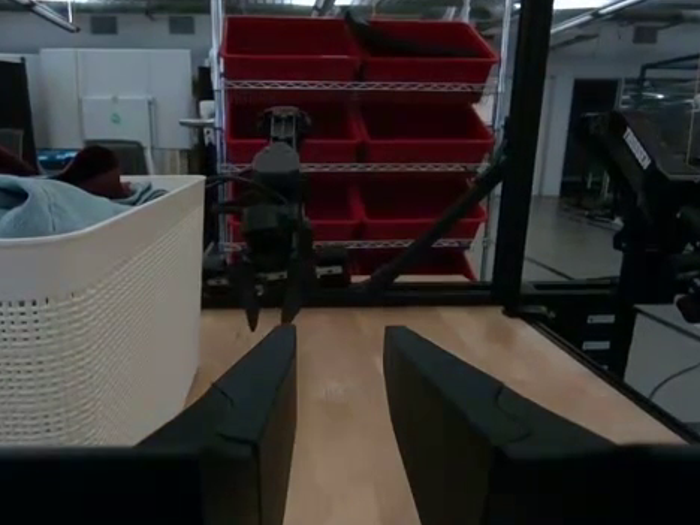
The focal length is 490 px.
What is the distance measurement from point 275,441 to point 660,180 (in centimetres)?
74.6

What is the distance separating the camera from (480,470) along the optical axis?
65 mm

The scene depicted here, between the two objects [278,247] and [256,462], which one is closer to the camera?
[256,462]

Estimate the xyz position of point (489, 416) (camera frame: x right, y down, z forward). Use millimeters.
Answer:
(19, 21, 68)

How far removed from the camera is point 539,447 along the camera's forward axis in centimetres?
5.9

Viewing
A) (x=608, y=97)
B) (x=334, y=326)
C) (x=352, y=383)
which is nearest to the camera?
(x=352, y=383)

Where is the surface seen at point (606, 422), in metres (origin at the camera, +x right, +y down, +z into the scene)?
(0.240, 0.151, 0.477)

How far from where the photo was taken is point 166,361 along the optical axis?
0.36 metres

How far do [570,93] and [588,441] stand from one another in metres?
5.49

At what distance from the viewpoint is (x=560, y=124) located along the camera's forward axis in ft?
16.17

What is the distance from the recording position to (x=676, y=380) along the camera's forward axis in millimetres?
2403

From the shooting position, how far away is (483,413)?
69 millimetres

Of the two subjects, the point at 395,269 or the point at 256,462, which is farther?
the point at 395,269

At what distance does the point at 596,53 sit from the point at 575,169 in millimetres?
1089

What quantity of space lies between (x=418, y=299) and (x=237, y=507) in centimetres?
75.2

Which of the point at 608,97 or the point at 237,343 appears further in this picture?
the point at 608,97

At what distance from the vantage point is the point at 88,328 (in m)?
0.21

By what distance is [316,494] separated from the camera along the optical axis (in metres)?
0.35

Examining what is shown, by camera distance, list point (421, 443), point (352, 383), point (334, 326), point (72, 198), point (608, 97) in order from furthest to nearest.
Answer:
point (608, 97) > point (334, 326) > point (352, 383) > point (72, 198) > point (421, 443)

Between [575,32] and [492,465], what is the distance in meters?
5.61

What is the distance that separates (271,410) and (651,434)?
19.86 inches

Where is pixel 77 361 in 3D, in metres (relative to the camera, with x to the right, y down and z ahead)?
(-0.121, 0.044, 0.204)

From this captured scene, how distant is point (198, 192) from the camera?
0.39m
